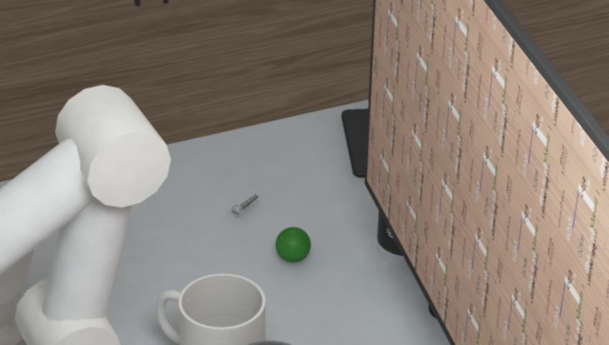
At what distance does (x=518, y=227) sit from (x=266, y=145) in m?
0.73

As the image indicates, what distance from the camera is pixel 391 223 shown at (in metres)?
1.56

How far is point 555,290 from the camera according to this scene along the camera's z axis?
1158 mm

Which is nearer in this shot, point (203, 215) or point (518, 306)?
point (518, 306)

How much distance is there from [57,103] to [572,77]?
1198 millimetres

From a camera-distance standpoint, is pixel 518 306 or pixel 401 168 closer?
pixel 518 306

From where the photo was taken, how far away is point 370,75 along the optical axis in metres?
1.55

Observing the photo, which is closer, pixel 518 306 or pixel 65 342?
pixel 518 306

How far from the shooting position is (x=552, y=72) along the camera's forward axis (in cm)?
111.4

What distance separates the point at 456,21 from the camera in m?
1.28

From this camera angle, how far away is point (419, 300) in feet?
5.46

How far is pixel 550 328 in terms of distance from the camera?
1179 mm

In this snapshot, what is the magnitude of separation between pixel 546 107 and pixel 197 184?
0.78m

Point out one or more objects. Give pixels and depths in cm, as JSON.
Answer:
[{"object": "ball", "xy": [293, 244], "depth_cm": 168.7}, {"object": "bolt", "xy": [240, 208], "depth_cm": 177.2}]

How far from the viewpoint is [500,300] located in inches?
50.28

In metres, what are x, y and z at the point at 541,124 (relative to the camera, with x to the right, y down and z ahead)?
(0.176, -0.035, 1.139)

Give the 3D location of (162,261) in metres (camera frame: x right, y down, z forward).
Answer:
(-0.158, 0.099, 1.711)

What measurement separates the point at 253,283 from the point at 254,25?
7.574 ft
